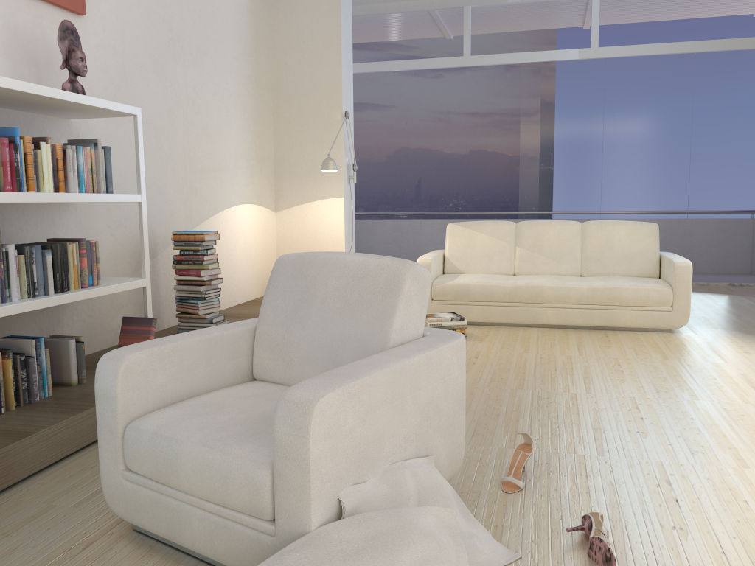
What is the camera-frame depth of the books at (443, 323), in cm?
508.2
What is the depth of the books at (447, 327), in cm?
508.6
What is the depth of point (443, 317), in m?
5.063
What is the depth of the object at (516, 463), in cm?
244.9
